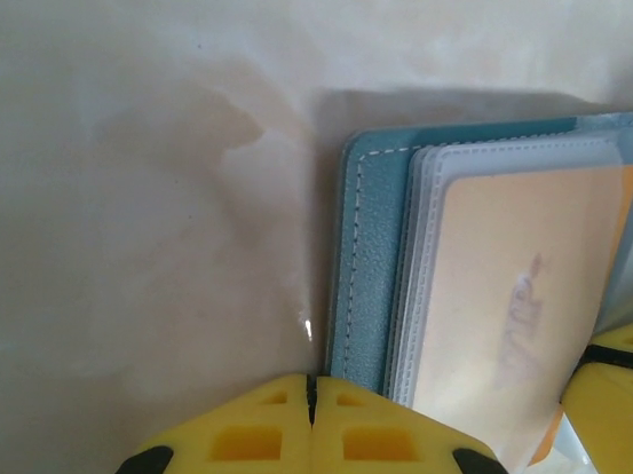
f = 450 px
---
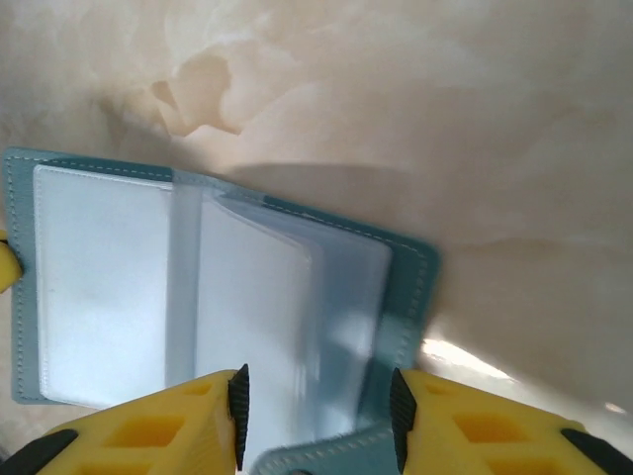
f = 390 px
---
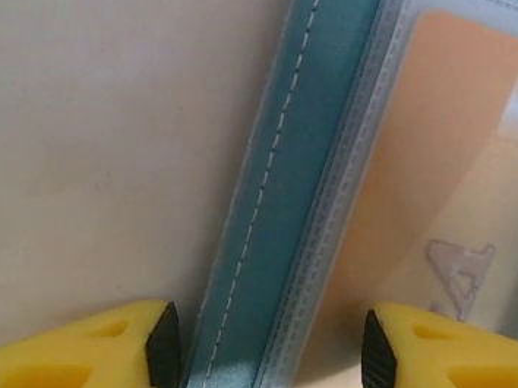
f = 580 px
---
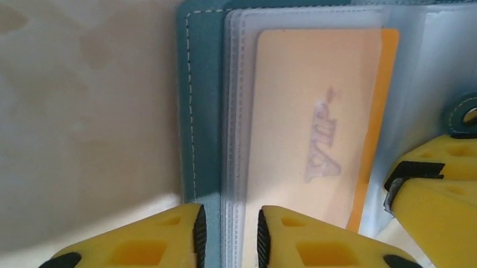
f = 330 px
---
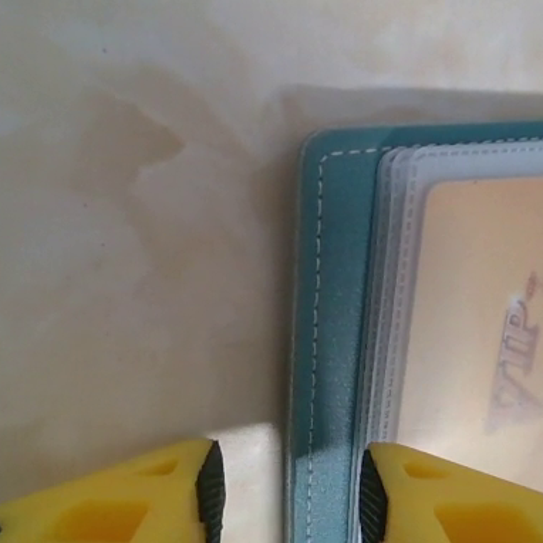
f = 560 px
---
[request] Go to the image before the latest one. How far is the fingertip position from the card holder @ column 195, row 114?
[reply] 3.2 cm.
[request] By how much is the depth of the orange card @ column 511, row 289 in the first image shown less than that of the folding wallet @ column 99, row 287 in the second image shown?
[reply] 4.9 cm.
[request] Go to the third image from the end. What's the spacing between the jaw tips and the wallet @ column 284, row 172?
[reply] 2.8 cm.
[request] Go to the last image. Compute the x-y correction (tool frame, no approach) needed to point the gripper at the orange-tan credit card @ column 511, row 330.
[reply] 4.3 cm to the right and 1.3 cm up.
